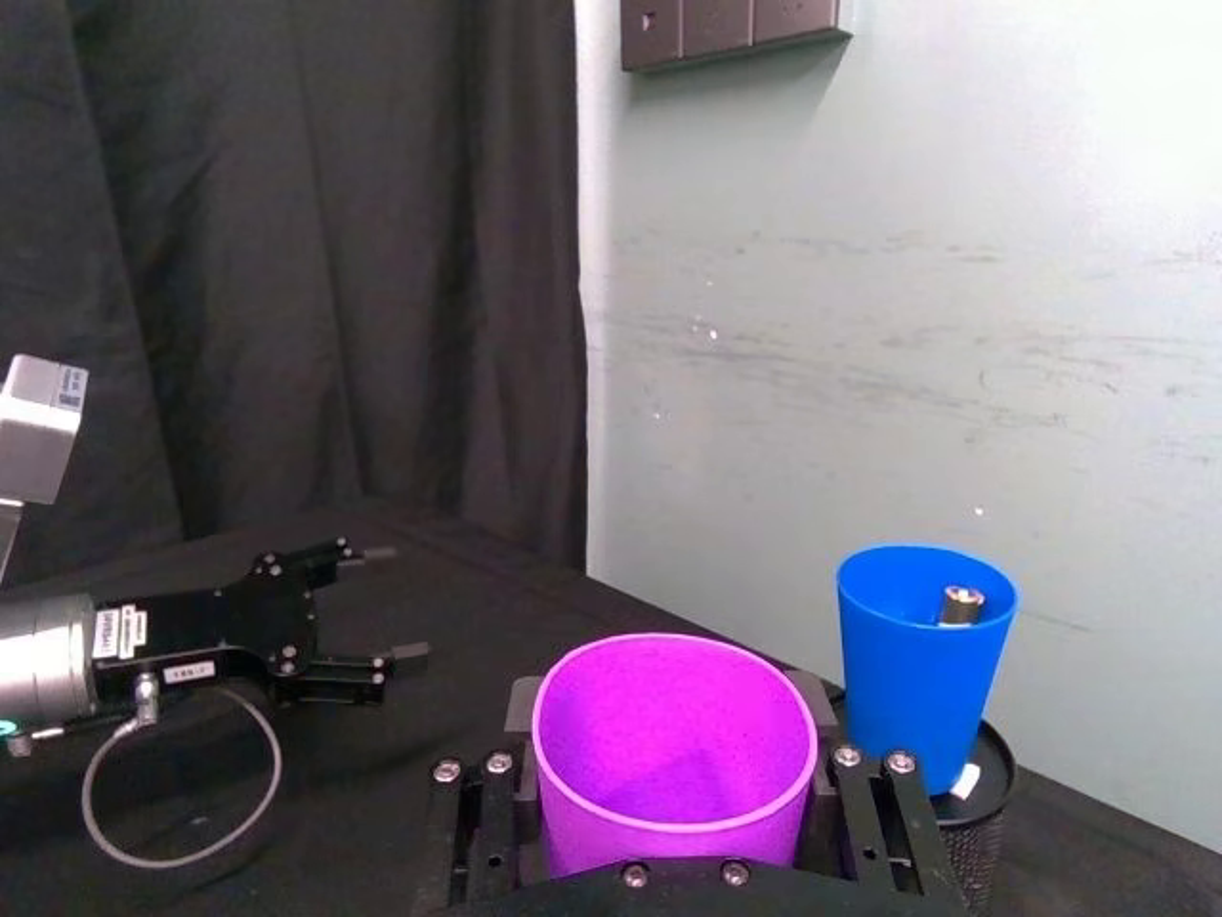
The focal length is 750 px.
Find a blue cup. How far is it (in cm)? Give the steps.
Pixel: (919, 677)
Endpoints: (842, 641), (990, 687)
Size in the image = sqrt((990 - 842)**2 + (687 - 641)**2) = 155 px
Actual size ~ 5.2 cm
Depth = focal length * actual size / size in the image = 750 * 5.2 / 155 = 25.2 cm
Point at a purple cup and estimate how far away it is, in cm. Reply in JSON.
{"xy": [676, 744], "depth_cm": 16.3}
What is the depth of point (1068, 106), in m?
0.60
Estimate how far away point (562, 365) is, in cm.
98.0
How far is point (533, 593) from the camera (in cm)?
66.0
